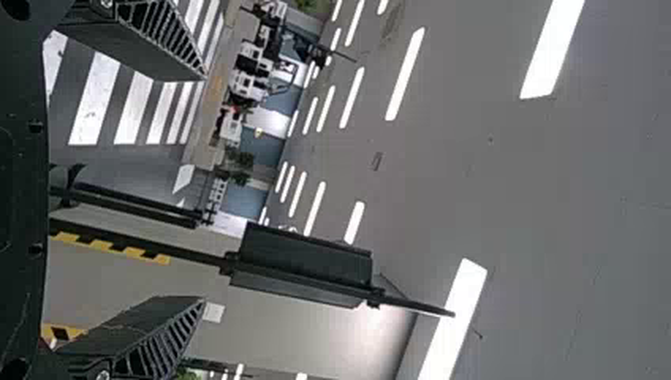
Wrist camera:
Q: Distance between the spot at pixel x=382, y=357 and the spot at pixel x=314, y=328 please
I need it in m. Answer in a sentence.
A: The vector from the spot at pixel x=382, y=357 to the spot at pixel x=314, y=328 has a length of 0.61 m.
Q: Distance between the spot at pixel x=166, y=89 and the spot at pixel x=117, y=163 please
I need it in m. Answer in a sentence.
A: The vector from the spot at pixel x=166, y=89 to the spot at pixel x=117, y=163 has a length of 1.14 m.
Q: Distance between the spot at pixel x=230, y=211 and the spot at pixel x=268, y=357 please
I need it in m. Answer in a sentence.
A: The vector from the spot at pixel x=230, y=211 to the spot at pixel x=268, y=357 has a length of 7.28 m.
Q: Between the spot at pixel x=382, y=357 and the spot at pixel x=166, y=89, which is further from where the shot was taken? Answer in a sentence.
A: Measured from the camera, the farther of the spot at pixel x=166, y=89 and the spot at pixel x=382, y=357 is the spot at pixel x=166, y=89.
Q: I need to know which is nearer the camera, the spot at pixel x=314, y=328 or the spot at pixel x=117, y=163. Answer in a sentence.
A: Of the spot at pixel x=314, y=328 and the spot at pixel x=117, y=163, the camera is closer to the spot at pixel x=314, y=328.
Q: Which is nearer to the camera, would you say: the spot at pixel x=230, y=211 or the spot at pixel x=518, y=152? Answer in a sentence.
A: Between the spot at pixel x=230, y=211 and the spot at pixel x=518, y=152, the one more in the foreground is the spot at pixel x=518, y=152.
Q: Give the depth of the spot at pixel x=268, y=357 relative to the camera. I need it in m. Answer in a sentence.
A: The spot at pixel x=268, y=357 appears at a camera distance of 2.37 m.
